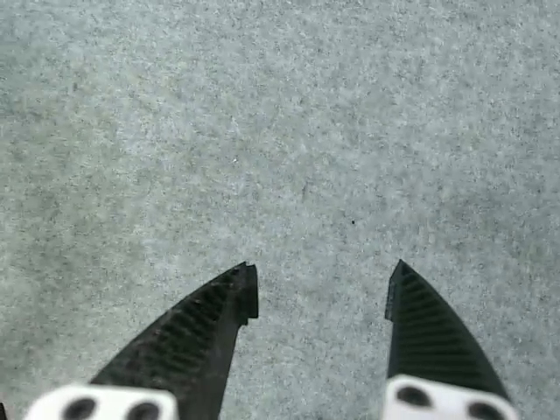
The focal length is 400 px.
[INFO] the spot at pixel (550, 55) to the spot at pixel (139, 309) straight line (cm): 34.8
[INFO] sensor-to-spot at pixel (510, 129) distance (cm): 28.3
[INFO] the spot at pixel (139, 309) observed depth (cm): 29.0
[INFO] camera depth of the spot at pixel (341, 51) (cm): 29.1
